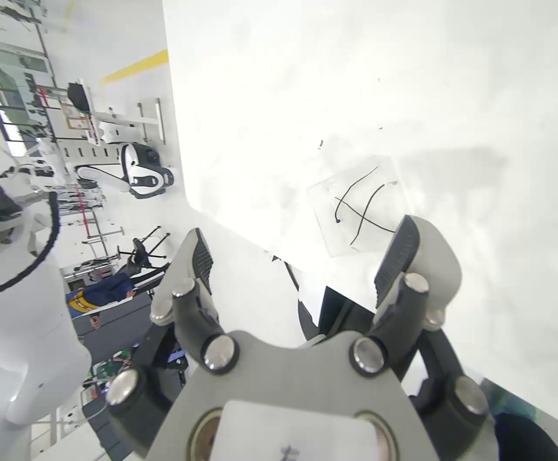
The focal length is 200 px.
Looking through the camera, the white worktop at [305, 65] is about 25.0 centimeters away.
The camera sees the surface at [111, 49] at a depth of 255.7 centimeters.
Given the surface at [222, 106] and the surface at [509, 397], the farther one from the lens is the surface at [509, 397].
